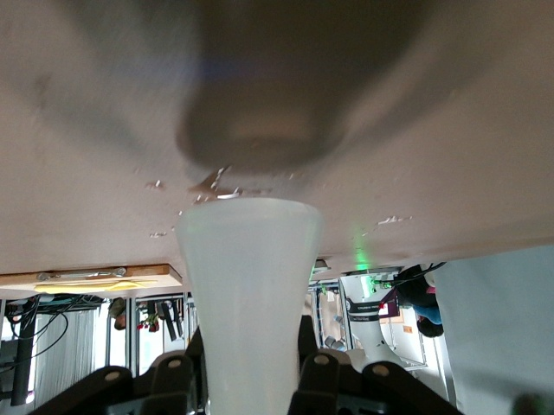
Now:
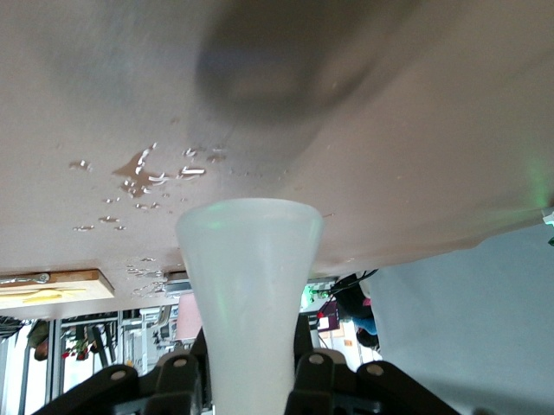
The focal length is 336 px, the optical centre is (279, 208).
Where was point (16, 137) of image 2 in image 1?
[96, 165]
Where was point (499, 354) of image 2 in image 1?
out of view
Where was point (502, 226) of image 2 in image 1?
out of view
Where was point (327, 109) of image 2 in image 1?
[435, 119]
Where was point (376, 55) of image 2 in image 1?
[521, 54]
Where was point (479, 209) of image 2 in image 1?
out of view
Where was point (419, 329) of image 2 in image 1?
[491, 324]
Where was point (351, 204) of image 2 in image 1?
[435, 207]
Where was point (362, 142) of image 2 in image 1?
[468, 150]
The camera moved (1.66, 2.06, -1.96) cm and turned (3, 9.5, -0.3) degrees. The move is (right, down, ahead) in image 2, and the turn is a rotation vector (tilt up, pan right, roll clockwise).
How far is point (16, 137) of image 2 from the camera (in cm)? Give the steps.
Same point in image 1: (96, 165)
Lens distortion: small
Without the rotation = (96, 165) rotated by (-3, -9.5, 0.3) degrees = (17, 178)
Parallax in y = 178 − 137 = 41 px
Pixels from centre = 178 − 208 = -30 px
Depth = (focal length × move down − pixels from centre × move ahead) ÷ parallax = (336 × 2.06 − (-30) × (-1.96)) ÷ 41 = (692.16 − 58.8) ÷ 41 = 633.36 ÷ 41 = 15.4 cm
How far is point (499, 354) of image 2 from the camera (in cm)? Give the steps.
Same point in image 1: out of view, so can't triangulate
Depth by eye ≈ 140.0 cm
